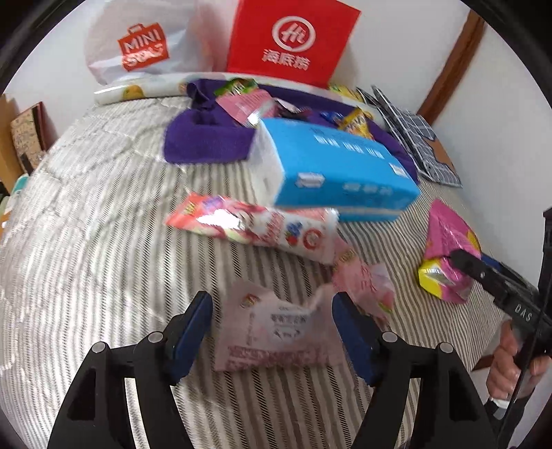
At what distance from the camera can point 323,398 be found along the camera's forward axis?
10.3 centimetres

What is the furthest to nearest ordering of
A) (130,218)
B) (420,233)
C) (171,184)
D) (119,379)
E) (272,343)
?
1. (420,233)
2. (171,184)
3. (130,218)
4. (272,343)
5. (119,379)

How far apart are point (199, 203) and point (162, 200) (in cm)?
4.4

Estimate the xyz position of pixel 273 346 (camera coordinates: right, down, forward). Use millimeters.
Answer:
(1, 64, 117)

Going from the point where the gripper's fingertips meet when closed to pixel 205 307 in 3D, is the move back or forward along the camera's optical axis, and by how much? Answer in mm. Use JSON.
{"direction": "back", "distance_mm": 30}

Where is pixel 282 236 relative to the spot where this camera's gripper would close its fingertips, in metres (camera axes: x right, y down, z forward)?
(0.007, -0.037, 0.008)

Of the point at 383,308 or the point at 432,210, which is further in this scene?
the point at 432,210

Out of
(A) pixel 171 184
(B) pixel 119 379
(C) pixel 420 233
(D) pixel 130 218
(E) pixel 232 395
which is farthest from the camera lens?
(C) pixel 420 233

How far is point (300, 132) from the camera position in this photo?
0.506ft

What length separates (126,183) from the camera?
159mm

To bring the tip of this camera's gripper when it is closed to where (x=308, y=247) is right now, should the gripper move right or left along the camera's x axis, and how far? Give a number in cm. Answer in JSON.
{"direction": "right", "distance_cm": 2.5}

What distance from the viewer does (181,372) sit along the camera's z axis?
64 millimetres

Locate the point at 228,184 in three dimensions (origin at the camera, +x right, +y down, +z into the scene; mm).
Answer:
(-40, -50, 187)

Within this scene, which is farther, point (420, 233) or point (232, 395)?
point (420, 233)

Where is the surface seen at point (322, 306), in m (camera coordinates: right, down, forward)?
(0.031, 0.041, 0.125)

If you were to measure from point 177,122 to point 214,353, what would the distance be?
0.656 feet

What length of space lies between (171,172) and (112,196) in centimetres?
6.2

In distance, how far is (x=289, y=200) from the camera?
0.472 ft

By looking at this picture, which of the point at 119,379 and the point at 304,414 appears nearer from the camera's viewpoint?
the point at 119,379

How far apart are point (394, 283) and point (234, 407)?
163 mm

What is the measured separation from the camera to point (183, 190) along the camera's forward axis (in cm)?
17.0

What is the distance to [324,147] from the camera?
149 millimetres

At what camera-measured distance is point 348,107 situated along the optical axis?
14.32 inches

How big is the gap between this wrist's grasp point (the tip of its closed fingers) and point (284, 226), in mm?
45

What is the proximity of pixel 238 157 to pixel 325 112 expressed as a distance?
0.258 metres

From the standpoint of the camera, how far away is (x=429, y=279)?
16.2 cm

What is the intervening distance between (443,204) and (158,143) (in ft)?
1.027
